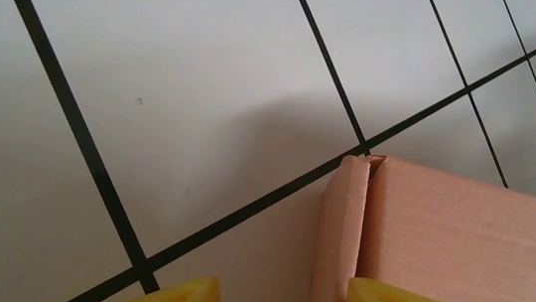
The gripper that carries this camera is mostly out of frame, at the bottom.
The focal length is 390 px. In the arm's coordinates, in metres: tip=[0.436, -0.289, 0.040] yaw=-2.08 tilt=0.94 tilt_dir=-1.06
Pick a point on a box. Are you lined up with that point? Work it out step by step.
Box: pixel (477, 231)
Going straight down, the gripper lands at: (225, 292)
Error right in the image: about 0.048 m
Error up in the image: about 0.017 m
Image right, in the arm's axes = (cos(yaw), sin(yaw)) = (cos(-2.08), sin(-2.08)) = (-0.487, -0.873)
Image up, in the arm's axes = (-sin(yaw), cos(yaw)) = (0.873, -0.487)
Move = error right * image right + error up * image up = 0.048 * (-0.487, -0.873) + 0.017 * (0.873, -0.487) = (-0.009, -0.050) m
New position = tip + move = (0.436, -0.289) + (-0.009, -0.050) = (0.427, -0.339) m
Length of the move = sqrt((-0.009)^2 + (-0.050)^2) = 0.051 m
Lined up (within 0.02 m)? 0.051 >= 0.02, so no
